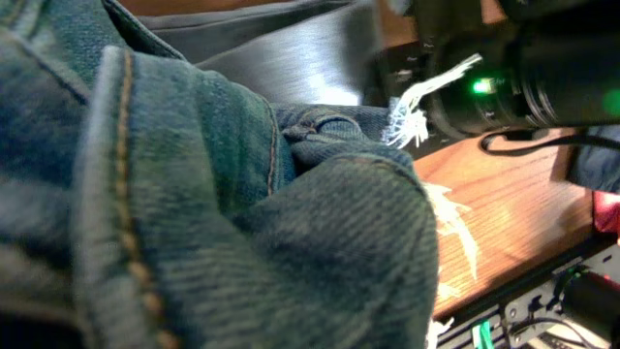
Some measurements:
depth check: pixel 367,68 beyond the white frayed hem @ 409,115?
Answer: Yes.
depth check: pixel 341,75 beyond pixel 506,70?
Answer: Yes.
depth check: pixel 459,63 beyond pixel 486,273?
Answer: No.
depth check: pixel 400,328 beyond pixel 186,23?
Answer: No.
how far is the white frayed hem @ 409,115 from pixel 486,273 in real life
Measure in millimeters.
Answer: 285 millimetres.
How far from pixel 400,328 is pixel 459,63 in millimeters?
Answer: 133 millimetres.
